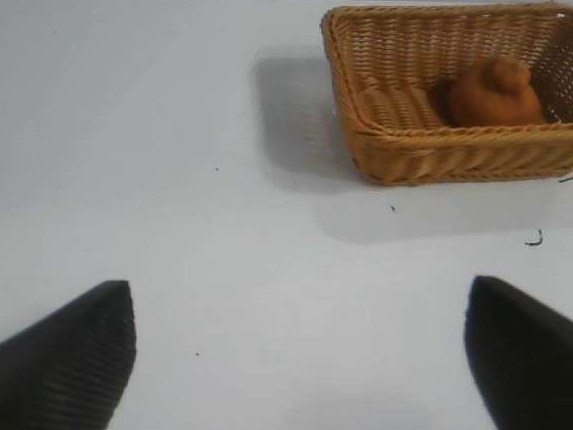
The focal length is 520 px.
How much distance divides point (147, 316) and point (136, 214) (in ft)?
0.32

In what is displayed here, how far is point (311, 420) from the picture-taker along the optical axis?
1.140ft

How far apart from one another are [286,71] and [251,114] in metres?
0.08

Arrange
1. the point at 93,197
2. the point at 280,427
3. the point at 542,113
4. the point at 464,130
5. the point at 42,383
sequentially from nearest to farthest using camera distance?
the point at 42,383 < the point at 280,427 < the point at 464,130 < the point at 93,197 < the point at 542,113

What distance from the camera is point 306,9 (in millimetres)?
655

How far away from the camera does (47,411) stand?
0.09 m

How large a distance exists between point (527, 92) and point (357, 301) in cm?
25.6

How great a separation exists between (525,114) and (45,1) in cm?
55.7

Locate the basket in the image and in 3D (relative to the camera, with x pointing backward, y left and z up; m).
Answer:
(452,156), at (-0.420, -0.136, 0.048)

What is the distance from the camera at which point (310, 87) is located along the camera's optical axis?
560mm

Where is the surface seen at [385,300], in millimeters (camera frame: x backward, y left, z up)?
(-402, -77, -67)

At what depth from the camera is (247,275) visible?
1.348 ft

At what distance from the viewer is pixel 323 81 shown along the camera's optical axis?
0.57 m

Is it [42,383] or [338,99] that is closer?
[42,383]

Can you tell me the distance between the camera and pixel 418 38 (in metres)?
0.52

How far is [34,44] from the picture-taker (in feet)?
1.90

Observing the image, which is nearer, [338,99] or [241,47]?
[338,99]

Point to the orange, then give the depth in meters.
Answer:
(494, 92), 0.471 meters

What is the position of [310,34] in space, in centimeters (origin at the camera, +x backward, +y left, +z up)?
(-62.0, -2.9, 21.6)
